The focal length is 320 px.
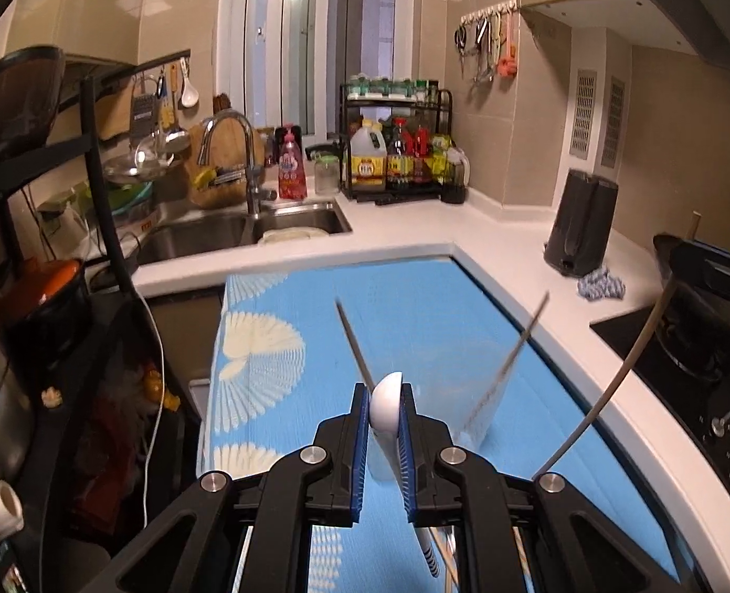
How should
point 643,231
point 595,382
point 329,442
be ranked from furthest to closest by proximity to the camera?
point 643,231, point 595,382, point 329,442

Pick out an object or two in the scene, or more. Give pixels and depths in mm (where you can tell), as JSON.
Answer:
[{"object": "blue patterned mat", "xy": [278, 348], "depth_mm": 526}, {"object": "white spoon", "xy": [386, 400], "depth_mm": 111}, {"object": "clear glass", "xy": [467, 384]}]

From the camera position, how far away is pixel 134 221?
886 millimetres

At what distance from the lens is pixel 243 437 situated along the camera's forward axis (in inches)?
14.85

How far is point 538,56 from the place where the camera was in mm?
634

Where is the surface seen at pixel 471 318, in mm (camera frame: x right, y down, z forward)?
(204, 41, 594)

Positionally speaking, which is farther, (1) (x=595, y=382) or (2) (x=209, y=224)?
(2) (x=209, y=224)

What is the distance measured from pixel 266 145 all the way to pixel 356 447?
47.02 inches

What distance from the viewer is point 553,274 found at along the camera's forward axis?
0.65 metres

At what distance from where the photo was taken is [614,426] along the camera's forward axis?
329 mm

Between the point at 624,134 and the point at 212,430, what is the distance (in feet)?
4.12

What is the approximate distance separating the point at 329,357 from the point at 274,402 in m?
0.12

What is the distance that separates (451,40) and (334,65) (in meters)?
0.46

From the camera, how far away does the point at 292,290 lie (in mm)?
654

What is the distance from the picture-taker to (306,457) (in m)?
0.08

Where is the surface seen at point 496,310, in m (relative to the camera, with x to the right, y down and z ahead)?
(0.265, 0.028, 0.614)

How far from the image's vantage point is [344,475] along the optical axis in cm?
7.3

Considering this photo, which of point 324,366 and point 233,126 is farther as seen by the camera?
point 233,126
